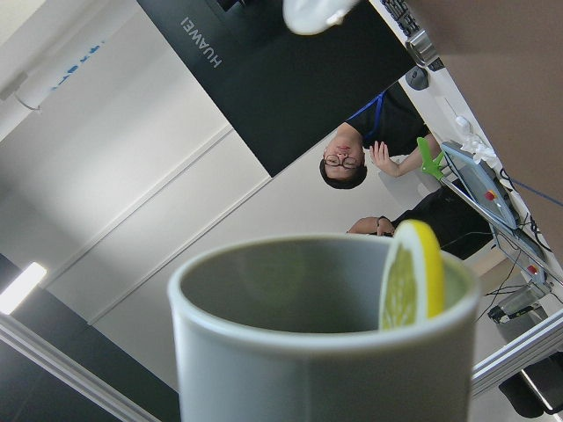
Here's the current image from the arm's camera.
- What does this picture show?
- A pale cup with a slice of lemon in it fills the foreground of a tilted view of a room, with a monitor and people behind it.
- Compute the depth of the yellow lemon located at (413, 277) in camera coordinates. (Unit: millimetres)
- 134 mm
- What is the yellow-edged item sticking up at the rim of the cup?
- It is a slice of lemon.
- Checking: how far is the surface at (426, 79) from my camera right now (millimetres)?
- 1110 mm
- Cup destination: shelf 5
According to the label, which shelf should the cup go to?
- The cup should go to shelf 5.
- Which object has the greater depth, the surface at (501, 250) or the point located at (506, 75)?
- the surface at (501, 250)
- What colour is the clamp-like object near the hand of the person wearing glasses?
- Bright green
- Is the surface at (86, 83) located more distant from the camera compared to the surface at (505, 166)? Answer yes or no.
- yes
